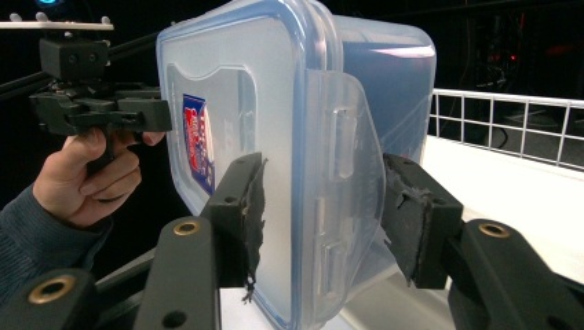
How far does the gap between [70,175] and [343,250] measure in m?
0.275

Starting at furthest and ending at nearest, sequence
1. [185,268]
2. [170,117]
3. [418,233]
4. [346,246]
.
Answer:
[170,117] → [346,246] → [418,233] → [185,268]

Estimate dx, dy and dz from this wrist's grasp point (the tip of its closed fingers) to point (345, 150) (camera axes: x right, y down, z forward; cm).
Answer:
(0.6, -1.1, -2.7)

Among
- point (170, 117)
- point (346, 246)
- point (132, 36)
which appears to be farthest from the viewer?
point (132, 36)

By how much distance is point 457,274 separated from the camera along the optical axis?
0.068 meters

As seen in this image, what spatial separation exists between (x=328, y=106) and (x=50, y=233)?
35.0 centimetres

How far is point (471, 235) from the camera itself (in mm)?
66

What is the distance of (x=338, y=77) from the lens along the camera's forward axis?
78 millimetres

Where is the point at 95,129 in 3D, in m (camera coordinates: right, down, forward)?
(-0.158, -0.028, 0.241)

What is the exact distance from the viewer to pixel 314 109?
0.078 metres

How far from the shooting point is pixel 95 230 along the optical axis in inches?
13.14

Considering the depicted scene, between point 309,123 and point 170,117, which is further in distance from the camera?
point 170,117

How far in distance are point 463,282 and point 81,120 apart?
0.253 meters

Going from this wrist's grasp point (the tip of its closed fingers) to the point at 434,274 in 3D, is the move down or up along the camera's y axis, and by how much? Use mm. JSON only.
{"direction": "down", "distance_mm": 21}

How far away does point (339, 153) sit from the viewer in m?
0.085

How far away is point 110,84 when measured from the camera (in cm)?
28.0

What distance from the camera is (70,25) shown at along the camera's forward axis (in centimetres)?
25.3

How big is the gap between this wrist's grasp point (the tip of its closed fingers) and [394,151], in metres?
0.038

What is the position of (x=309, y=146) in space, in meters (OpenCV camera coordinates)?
(0.005, -0.005, 0.080)

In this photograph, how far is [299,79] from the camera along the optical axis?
0.076 meters

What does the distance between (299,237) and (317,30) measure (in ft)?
0.184

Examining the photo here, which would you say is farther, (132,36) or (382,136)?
(132,36)

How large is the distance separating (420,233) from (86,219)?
1.160 feet

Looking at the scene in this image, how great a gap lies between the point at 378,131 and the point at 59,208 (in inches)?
13.03

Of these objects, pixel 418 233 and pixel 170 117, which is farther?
pixel 170 117

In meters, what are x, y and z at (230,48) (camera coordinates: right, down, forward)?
(-0.025, -0.047, 0.121)

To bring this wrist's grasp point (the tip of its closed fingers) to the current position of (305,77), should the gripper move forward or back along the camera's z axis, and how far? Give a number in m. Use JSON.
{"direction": "back", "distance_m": 0.037}
